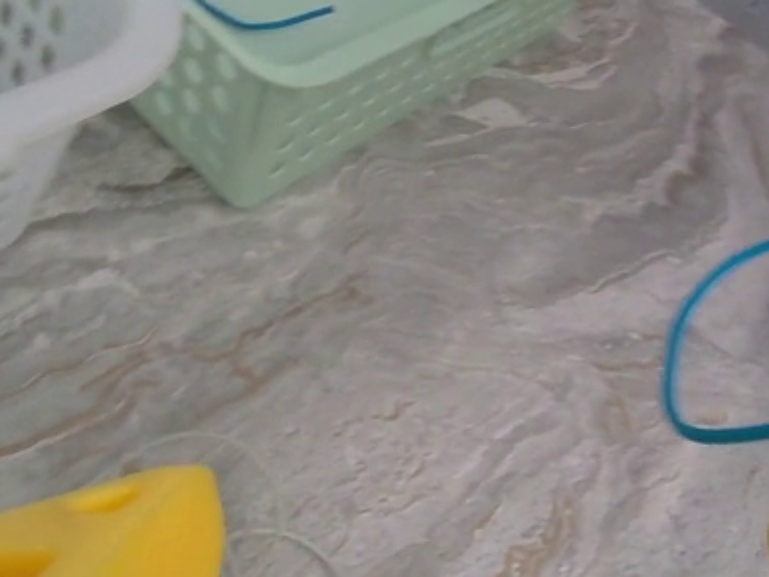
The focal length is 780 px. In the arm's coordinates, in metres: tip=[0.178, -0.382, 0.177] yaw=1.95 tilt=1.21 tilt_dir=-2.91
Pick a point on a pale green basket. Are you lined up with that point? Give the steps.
Pale green basket: at (435, 10)
Where the gripper would land, going straight down: below the picture
Offset right in the picture ≈ 0.005 m
Offset up in the picture ≈ 0.206 m
Picture right, in the arm's axes = (cos(yaw), sin(yaw)) = (cos(1.95), sin(1.95)) = (-0.370, 0.929)
Picture up, in the arm's axes = (-sin(yaw), cos(yaw)) = (-0.929, -0.370)
Move = offset right × picture right + offset up × picture up = 0.005 × (-0.370, 0.929) + 0.206 × (-0.929, -0.370) = (-0.193, -0.072) m
Target = tip + move = (0.178, -0.382) + (-0.193, -0.072) = (-0.015, -0.454) m
Distance to move = √((-0.193)² + (-0.072)²) = 0.206 m
Lined up (within 0.02 m)? 0.206 ≥ 0.02, so no
